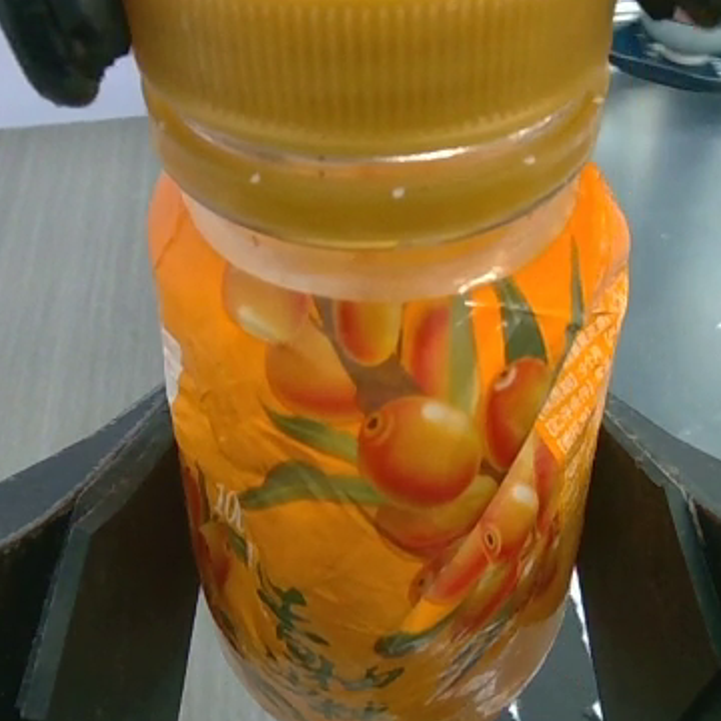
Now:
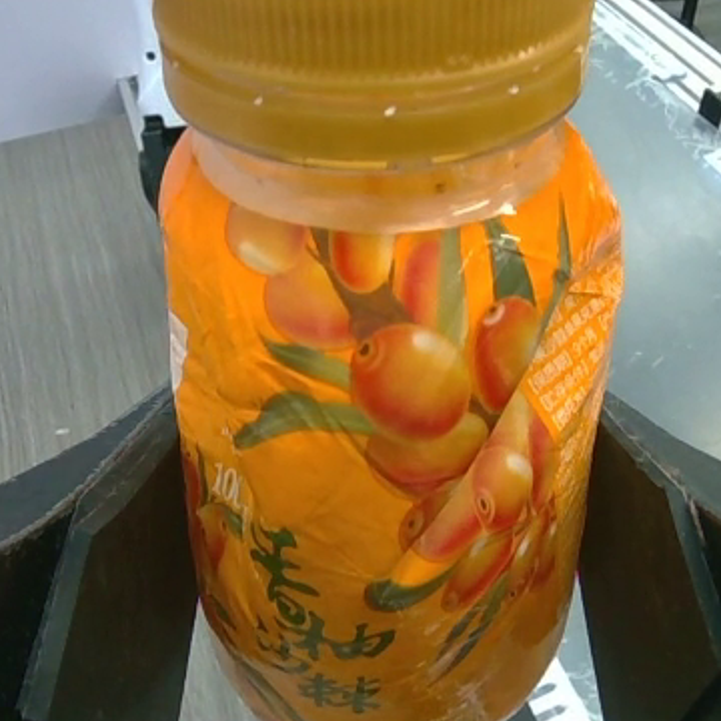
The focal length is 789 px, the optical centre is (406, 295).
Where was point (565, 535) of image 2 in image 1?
on the gripper
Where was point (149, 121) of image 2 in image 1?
hidden
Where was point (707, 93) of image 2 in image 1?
out of view
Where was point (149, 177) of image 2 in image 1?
hidden
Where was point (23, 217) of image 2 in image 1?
hidden
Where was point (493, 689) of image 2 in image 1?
moved
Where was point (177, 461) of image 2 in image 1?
on the gripper
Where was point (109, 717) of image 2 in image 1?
on the gripper
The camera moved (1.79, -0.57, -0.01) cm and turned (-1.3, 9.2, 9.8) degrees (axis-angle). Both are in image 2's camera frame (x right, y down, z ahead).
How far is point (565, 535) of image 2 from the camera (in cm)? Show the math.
In image 1: it moves with the camera, so can't triangulate
Estimated depth ≈ 10.4 cm
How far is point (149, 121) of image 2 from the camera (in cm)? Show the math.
In image 1: hidden, so can't triangulate
Estimated depth ≈ 47.2 cm
